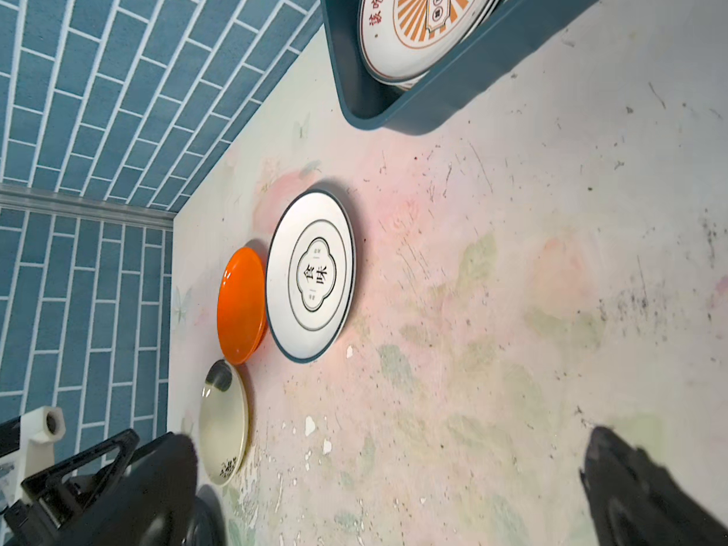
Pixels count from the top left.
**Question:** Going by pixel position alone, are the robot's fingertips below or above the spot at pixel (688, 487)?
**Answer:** above

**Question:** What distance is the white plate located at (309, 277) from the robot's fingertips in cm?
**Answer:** roughly 38 cm

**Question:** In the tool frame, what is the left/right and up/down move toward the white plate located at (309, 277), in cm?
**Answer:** left: 8 cm / down: 17 cm

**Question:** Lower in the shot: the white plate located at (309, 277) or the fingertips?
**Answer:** the fingertips

